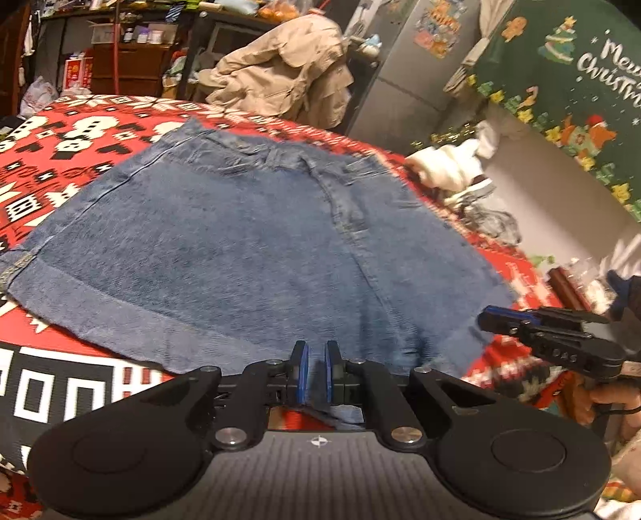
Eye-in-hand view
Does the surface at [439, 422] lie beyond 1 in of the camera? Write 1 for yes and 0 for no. 1
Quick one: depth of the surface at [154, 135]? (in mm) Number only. 302
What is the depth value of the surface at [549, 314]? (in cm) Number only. 22.0
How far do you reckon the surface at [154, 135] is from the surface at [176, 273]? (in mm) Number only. 246
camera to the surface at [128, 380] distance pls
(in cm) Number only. 12.8
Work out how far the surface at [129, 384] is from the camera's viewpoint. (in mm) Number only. 127
